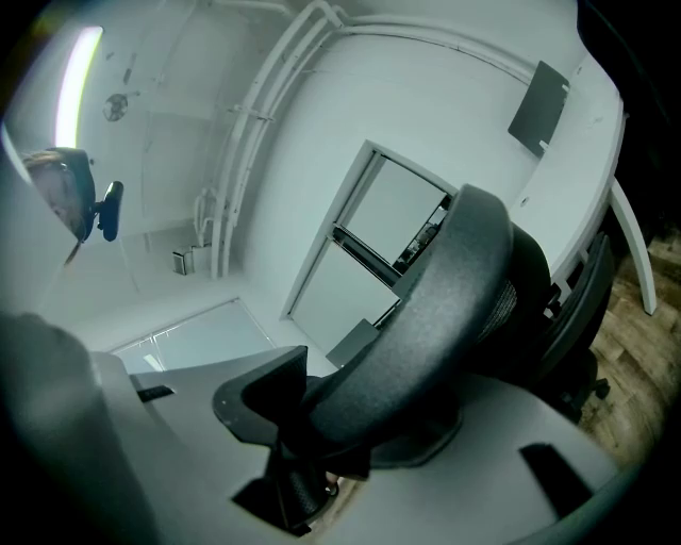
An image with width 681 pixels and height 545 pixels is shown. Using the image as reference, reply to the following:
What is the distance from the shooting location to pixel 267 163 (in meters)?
1.45

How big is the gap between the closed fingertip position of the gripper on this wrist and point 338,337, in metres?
1.74

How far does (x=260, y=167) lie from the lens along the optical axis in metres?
1.53

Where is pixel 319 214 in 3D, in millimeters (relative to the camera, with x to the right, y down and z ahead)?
(-168, -457, 1272)

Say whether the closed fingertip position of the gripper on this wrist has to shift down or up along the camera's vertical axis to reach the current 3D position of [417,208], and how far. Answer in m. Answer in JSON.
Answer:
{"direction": "up", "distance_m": 0.499}

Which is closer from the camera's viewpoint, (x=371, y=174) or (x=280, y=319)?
(x=371, y=174)

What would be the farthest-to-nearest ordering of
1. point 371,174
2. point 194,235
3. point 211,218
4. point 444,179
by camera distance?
point 194,235, point 211,218, point 371,174, point 444,179

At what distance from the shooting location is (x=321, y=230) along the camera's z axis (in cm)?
135.0

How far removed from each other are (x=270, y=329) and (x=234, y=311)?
1.715 feet

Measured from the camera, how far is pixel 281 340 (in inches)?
71.31

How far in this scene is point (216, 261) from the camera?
5.786ft

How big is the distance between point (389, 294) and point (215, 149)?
244.4cm

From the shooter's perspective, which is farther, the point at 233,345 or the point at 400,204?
the point at 233,345

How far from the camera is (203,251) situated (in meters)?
1.76

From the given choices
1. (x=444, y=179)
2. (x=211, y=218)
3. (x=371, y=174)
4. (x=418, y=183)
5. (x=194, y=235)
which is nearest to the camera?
(x=444, y=179)

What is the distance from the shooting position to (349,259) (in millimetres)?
1391

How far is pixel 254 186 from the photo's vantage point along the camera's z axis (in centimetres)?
164.2

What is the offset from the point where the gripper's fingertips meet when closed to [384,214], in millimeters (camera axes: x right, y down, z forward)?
(350, -484, 1076)

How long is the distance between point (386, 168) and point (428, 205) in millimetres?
422

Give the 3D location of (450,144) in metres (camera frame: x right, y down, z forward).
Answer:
(0.641, -0.731, 0.680)

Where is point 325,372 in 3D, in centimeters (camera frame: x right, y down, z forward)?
(-18.1, 121.6, 172.4)

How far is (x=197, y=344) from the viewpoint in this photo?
4.191ft

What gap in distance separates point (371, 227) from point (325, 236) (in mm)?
441

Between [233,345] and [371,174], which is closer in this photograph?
[371,174]

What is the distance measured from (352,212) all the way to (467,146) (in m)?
0.94

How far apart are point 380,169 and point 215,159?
1901mm

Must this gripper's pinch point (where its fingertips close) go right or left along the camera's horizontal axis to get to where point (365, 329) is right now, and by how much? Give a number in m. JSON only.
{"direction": "right", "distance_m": 0.209}
